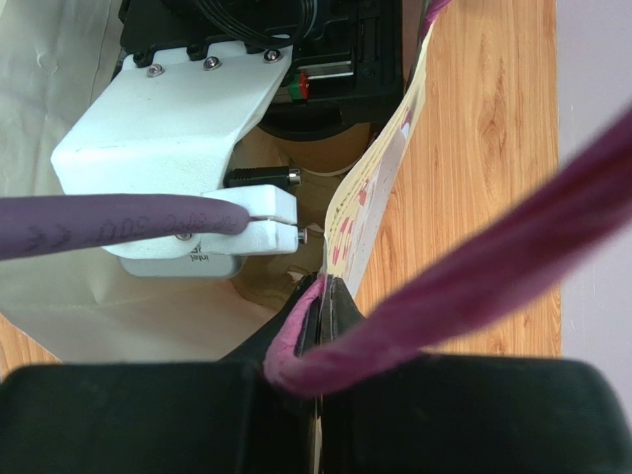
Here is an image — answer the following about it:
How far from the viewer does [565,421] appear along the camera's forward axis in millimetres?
31

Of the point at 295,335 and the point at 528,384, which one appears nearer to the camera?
the point at 528,384

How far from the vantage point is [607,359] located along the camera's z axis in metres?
0.605

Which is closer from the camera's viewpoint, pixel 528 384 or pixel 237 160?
pixel 528 384

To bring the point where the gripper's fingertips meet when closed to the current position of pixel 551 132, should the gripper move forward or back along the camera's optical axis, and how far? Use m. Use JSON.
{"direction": "forward", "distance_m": 0.483}

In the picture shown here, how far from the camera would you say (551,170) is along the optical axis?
0.636m

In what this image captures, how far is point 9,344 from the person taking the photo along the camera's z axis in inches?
12.12

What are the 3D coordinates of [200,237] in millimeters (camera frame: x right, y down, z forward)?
(-33, 0, 120)

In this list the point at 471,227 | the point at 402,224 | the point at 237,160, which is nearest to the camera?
the point at 237,160

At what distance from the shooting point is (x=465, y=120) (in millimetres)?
539

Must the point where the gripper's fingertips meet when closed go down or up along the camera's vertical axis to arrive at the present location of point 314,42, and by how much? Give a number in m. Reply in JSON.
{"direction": "up", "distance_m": 0.079}

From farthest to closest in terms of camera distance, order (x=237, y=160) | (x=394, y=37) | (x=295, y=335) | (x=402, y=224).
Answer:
1. (x=402, y=224)
2. (x=394, y=37)
3. (x=237, y=160)
4. (x=295, y=335)

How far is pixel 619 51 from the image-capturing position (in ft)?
1.842

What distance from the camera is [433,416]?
0.031 metres

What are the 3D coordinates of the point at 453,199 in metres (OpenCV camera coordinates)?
(0.174, -0.048, 0.533)

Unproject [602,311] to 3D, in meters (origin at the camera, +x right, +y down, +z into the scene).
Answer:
(0.414, 0.108, 0.605)

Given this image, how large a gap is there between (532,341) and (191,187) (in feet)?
2.124

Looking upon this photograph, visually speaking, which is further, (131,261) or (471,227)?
(471,227)

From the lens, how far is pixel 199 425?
31mm

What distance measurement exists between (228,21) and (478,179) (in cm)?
48.6

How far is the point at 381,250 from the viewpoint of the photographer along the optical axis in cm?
47.6

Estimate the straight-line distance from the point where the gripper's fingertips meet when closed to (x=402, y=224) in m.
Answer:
0.359

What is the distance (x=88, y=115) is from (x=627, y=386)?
0.723 meters

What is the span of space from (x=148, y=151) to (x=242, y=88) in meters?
0.034

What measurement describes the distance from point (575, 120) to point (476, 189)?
0.705 ft

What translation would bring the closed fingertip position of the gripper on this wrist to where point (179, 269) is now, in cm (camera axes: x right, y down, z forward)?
(-4.2, -0.7, -2.1)

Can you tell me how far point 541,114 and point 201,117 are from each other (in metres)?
0.638
